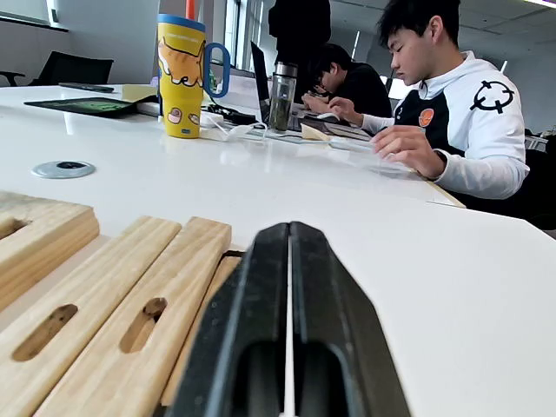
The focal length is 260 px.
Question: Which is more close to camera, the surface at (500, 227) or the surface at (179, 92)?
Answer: The surface at (500, 227)

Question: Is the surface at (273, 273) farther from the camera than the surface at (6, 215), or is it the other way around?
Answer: The surface at (6, 215)

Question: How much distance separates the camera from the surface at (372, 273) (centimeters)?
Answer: 22.3 cm

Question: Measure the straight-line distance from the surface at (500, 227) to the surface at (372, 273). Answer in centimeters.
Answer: 28.6 cm

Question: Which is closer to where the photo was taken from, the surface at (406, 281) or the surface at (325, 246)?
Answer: The surface at (325, 246)

